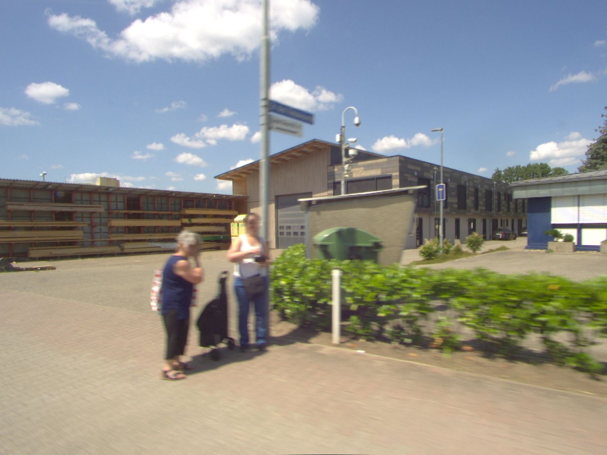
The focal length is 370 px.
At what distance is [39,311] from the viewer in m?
7.01

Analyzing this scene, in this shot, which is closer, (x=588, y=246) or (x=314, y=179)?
(x=588, y=246)

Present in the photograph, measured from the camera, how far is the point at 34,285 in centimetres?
1030

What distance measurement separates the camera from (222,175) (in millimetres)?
43070

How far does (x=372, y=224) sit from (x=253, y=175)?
36163 millimetres

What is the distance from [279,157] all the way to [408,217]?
3008 cm

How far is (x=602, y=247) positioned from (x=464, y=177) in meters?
24.8

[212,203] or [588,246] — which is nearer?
[588,246]

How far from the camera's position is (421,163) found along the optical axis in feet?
105

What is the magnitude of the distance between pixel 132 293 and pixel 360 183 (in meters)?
25.4

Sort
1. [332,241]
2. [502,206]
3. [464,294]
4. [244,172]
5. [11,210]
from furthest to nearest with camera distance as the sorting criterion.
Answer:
[502,206], [244,172], [11,210], [332,241], [464,294]

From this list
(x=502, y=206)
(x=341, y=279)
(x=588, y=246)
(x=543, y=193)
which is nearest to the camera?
(x=341, y=279)

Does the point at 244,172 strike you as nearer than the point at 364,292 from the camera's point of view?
No

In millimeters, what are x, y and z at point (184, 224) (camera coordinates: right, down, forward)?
(-12524, -326, 40215)

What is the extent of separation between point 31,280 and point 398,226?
10754mm

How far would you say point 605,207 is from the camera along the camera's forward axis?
15.7 metres

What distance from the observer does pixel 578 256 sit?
1537cm

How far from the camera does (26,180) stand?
94.3 ft

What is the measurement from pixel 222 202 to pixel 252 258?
40.4m

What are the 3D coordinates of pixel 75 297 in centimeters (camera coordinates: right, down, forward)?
(-487, 145, 827)

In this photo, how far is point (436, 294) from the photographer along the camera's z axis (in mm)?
4368

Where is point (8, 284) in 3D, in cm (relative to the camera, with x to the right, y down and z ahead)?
(-791, 147, 1049)

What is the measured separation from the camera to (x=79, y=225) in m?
32.2
